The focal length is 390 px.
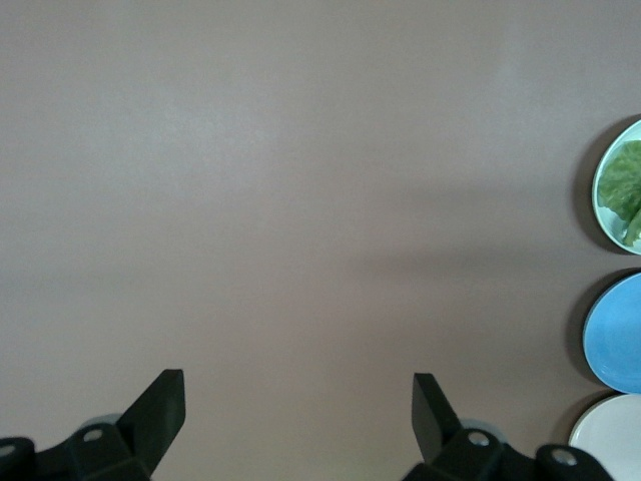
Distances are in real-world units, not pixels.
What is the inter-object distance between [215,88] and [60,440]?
2.011 feet

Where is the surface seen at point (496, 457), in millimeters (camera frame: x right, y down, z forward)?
(44, 54, 98)

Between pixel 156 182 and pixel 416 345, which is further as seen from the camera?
pixel 416 345

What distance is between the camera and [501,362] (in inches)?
23.59

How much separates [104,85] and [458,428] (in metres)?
0.590

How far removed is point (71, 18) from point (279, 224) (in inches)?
14.97

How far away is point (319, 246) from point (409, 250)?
0.129 m

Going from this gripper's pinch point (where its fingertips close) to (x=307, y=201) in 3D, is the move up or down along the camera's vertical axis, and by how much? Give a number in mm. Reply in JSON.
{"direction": "up", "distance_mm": 123}

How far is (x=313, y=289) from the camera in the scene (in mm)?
576

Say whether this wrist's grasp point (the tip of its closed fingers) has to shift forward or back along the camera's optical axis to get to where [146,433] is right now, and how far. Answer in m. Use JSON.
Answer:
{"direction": "back", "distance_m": 0.044}

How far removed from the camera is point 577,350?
23.43 inches

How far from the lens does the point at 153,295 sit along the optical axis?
1.900ft

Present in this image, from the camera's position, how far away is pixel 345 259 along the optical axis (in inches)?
22.30

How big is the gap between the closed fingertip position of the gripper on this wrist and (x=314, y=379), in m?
0.466

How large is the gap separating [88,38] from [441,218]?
0.534 metres

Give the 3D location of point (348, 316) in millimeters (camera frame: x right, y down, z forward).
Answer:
(37, 107, 584)

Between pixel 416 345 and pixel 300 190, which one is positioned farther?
pixel 416 345

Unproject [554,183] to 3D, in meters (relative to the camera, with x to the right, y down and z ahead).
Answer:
(0.325, -0.086, 0.543)

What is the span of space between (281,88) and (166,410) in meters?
0.467

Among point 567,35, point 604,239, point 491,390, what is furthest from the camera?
point 491,390

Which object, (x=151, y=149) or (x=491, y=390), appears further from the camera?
(x=491, y=390)

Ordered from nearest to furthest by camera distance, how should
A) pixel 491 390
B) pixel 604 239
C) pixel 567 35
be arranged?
pixel 567 35
pixel 604 239
pixel 491 390

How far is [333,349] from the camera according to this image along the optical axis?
595 millimetres

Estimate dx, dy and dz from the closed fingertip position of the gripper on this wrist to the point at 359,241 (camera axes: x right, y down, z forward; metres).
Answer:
(0.061, -0.068, 0.396)

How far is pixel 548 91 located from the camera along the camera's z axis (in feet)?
1.698

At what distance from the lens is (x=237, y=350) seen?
59.7 cm

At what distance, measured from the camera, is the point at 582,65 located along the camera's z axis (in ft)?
1.675
